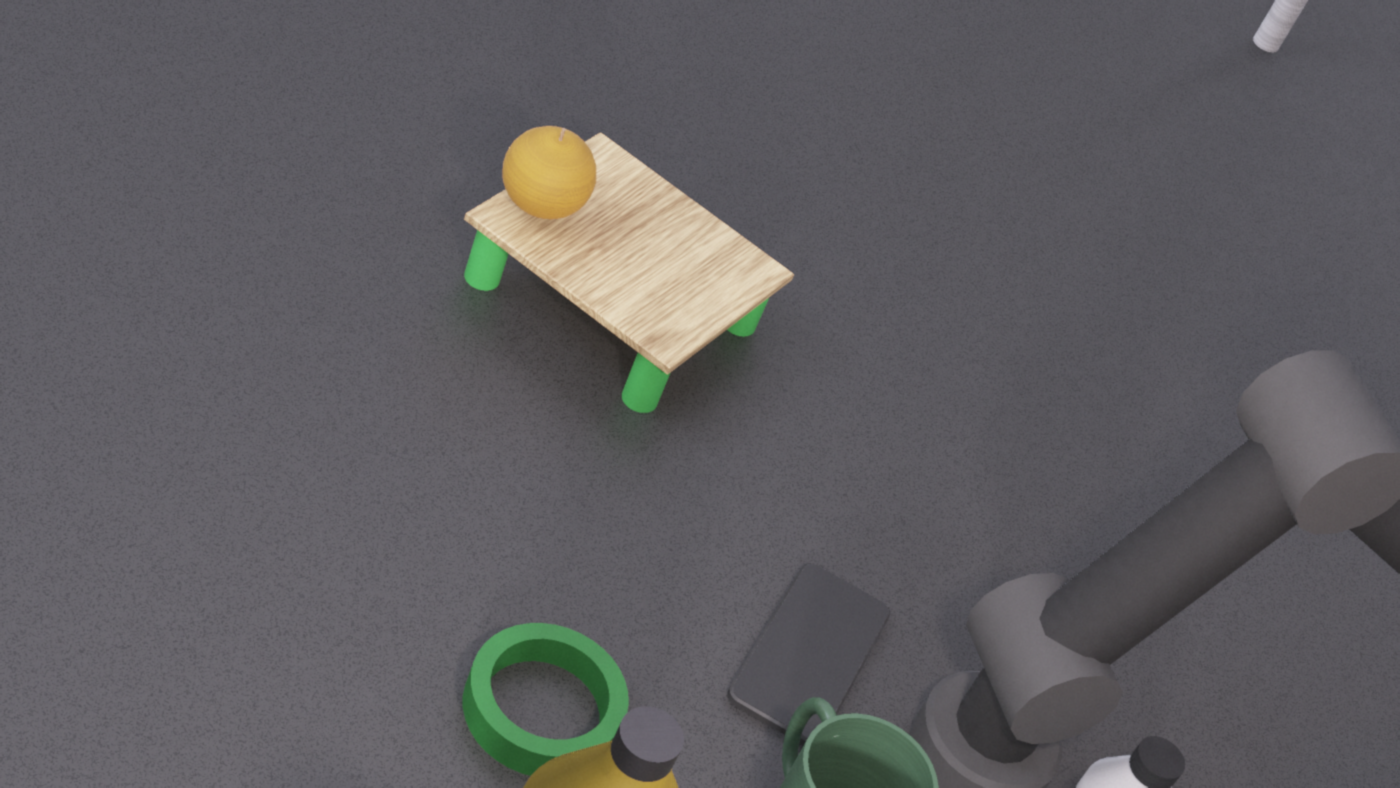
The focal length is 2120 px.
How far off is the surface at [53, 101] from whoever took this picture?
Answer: 5.2 ft.
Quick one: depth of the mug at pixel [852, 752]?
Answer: 4.2 ft.
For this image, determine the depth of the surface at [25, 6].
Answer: 5.4 ft.
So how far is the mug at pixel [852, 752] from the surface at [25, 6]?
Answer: 2.9 ft.
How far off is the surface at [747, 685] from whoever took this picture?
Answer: 4.5 ft.
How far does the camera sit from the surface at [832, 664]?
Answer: 4.7 ft.
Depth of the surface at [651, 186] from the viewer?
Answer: 5.3 ft.
